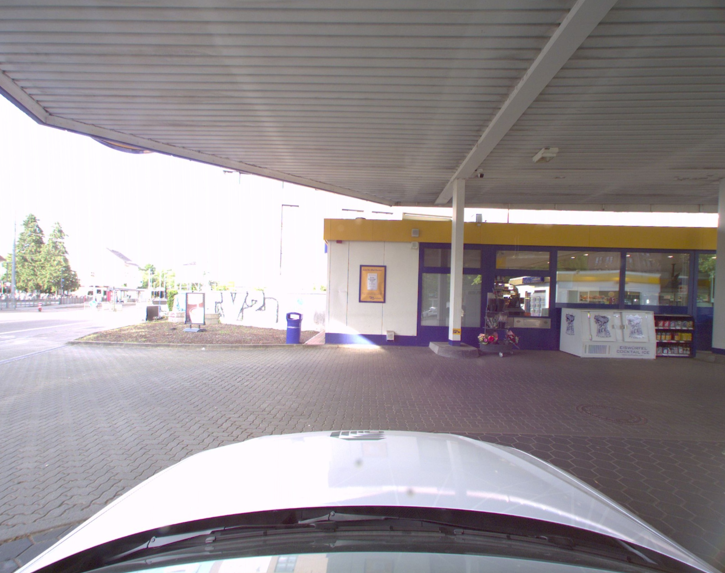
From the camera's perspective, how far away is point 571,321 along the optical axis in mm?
8805

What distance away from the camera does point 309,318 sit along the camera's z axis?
566 inches

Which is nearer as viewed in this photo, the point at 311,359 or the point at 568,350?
the point at 311,359

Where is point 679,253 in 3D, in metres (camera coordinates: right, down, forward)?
(9.32, -0.93, 10.05)

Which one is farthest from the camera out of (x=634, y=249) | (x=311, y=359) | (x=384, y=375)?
(x=634, y=249)

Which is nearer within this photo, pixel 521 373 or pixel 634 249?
pixel 521 373

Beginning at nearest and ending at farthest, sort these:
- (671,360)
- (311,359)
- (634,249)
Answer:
(311,359) < (671,360) < (634,249)

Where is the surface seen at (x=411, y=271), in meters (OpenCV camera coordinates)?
(1.39, -0.40, 9.40)

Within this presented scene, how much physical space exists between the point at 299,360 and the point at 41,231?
85032 millimetres

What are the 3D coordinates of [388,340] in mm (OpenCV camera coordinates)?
(720, 1512, 9327)

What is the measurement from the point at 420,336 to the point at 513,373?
311 centimetres

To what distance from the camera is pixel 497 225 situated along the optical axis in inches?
368

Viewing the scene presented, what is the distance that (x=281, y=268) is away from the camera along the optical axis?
131ft

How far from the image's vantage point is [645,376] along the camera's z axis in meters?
6.67

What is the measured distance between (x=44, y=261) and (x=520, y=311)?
3260 inches

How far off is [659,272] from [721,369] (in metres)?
8.86

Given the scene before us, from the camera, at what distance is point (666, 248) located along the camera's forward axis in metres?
9.43

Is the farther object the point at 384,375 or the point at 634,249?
the point at 634,249

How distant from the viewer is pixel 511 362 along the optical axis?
7.45 meters

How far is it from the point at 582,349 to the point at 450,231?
444 centimetres

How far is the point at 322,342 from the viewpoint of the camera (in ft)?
30.8

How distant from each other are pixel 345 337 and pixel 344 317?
55 cm

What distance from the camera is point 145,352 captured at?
9032 millimetres
